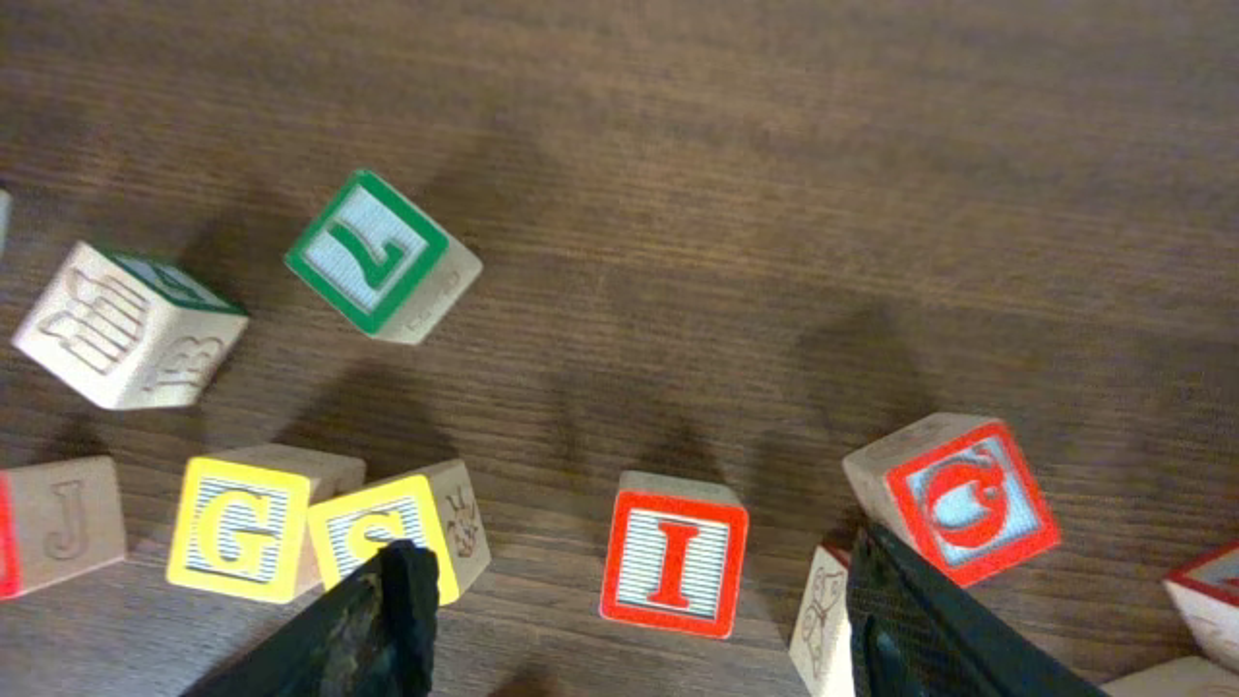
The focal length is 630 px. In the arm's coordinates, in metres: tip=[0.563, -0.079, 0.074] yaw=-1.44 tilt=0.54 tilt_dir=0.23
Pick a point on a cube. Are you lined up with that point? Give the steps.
Cube: pixel (682, 515)
Going straight down, the gripper lands at: (626, 516)
Gap right in the picture: about 0.013 m
Gap up in the picture: about 0.000 m
Picture right, in the arm's axes = (cos(yaw), sin(yaw)) = (cos(-1.44), sin(-1.44)) = (0.130, -0.991)
Picture up, in the arm's axes = (-sin(yaw), cos(yaw)) = (0.991, 0.130)
Move = gap right * picture right + gap up * picture up = 0.013 * (0.130, -0.991) + 0.000 * (0.991, 0.130) = (0.002, -0.013) m
Goal = tip + move = (0.563, -0.079) + (0.002, -0.013) = (0.565, -0.092) m
Distance to move = sqrt(0.002^2 + (-0.013)^2) = 0.013 m
Lined up (within 0.02 m)? 0.013 < 0.02, so yes
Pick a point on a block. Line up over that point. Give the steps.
Block: pixel (130, 330)
Going straight down, the gripper lands at: (626, 516)
Gap right in the picture: about -0.121 m
Gap up in the picture: about 0.041 m
Picture right, in the arm's axes = (cos(yaw), sin(yaw)) = (cos(-1.44), sin(-1.44)) = (0.130, -0.991)
Picture up, in the arm's axes = (-sin(yaw), cos(yaw)) = (0.991, 0.130)
Move = gap right * picture right + gap up * picture up = -0.121 * (0.130, -0.991) + 0.041 * (0.991, 0.130) = (0.025, 0.125) m
Goal = tip + move = (0.563, -0.079) + (0.025, 0.125) = (0.588, 0.046) m
Distance to move = sqrt(0.025^2 + 0.125^2) = 0.127 m
Already lined up (within 0.02 m)? 0.127 >= 0.02, so no
